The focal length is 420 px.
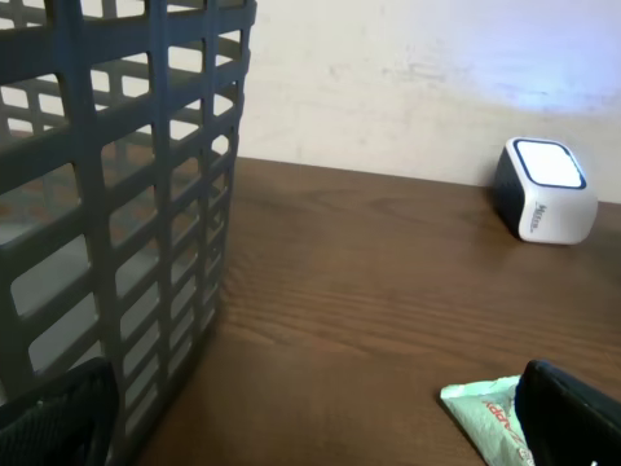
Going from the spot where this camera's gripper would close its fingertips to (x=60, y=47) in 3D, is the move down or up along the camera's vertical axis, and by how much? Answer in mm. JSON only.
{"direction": "up", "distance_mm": 78}

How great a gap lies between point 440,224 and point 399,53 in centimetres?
22.4

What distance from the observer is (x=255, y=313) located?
34.6cm

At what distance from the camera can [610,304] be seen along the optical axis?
16.00 inches

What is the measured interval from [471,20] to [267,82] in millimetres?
268

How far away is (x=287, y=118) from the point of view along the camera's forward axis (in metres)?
0.593

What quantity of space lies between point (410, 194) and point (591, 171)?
0.262m

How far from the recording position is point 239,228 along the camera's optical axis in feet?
1.491

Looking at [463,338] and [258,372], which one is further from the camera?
[463,338]

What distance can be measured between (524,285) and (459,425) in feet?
0.648

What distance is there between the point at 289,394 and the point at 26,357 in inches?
7.66

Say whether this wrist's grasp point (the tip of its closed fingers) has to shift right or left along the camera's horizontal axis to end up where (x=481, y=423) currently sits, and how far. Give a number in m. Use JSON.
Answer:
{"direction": "right", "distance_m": 0.108}

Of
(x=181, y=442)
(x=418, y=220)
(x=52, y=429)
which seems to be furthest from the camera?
(x=418, y=220)

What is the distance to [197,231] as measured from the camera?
8.44 inches

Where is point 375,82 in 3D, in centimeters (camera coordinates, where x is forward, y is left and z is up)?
(55.5, -8.7, 19.9)

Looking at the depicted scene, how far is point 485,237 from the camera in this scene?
49.1 centimetres

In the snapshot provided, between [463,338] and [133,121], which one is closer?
[133,121]

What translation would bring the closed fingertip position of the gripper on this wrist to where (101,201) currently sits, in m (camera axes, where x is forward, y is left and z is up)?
(0.035, 0.065, 0.044)

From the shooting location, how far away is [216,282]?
0.282 metres

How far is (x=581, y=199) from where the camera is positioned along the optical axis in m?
0.455

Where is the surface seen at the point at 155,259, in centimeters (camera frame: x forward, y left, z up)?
(19.4, 7.1, -1.2)

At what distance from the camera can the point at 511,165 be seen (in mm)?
501

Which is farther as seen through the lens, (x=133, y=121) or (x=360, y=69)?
(x=360, y=69)

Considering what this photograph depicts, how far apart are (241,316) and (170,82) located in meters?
0.227

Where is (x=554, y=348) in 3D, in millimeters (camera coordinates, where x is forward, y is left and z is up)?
(347, -204, -97)

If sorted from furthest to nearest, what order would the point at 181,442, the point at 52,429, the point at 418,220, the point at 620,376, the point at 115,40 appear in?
1. the point at 418,220
2. the point at 620,376
3. the point at 181,442
4. the point at 115,40
5. the point at 52,429

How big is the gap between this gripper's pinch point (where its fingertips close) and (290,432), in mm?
189
